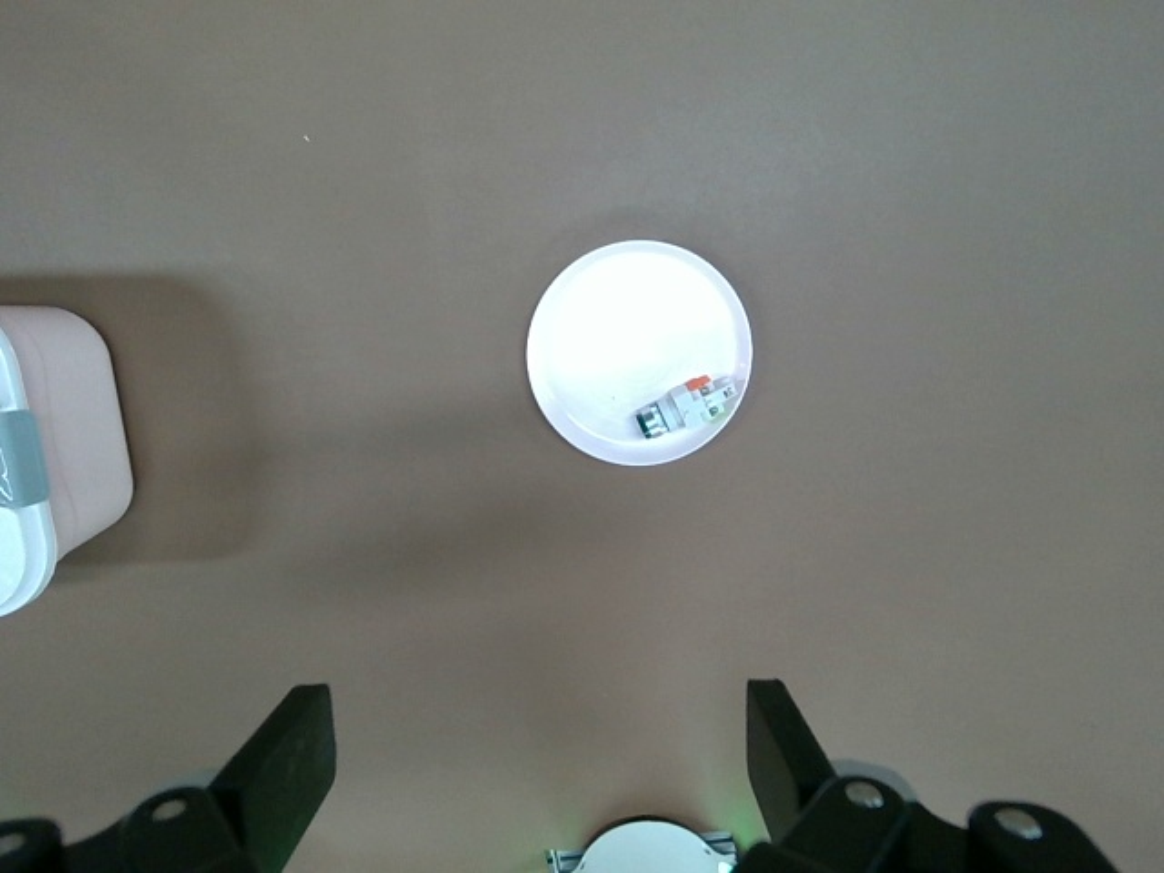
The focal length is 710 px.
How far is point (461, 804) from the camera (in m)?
0.699
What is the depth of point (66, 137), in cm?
56.7
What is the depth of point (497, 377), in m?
0.603
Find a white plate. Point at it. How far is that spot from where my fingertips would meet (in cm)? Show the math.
Where the fingertips would meet: pixel (539, 695), depth ≈ 16.4 cm
White plate: pixel (641, 317), depth ≈ 58.5 cm
Ahead = object depth - fingertip depth = 58.5 - 16.4 = 42.1 cm
Right of the fingertips ≈ 5.6 cm
Down from the fingertips ≈ -16.1 cm
Distance = sqrt(ahead^2 + right^2 + down^2) = sqrt(42.1^2 + 5.6^2 + (-16.1)^2) = 45.4 cm
